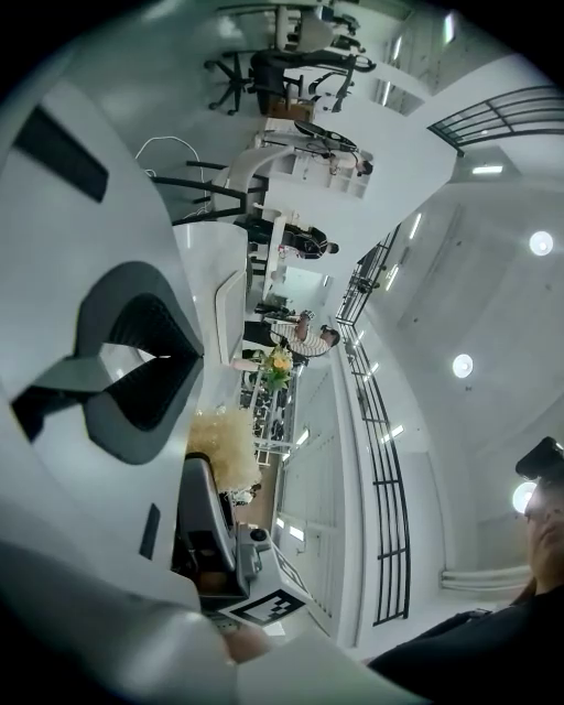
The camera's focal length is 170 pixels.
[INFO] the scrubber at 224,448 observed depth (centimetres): 13
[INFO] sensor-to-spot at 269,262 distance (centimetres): 133
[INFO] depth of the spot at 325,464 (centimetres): 349
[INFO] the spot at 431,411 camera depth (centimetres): 373
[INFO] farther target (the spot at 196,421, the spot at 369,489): spot at 369,489
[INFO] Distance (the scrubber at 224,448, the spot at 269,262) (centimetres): 149
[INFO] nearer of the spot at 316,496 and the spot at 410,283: spot at 316,496
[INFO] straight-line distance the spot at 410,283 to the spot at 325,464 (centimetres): 711
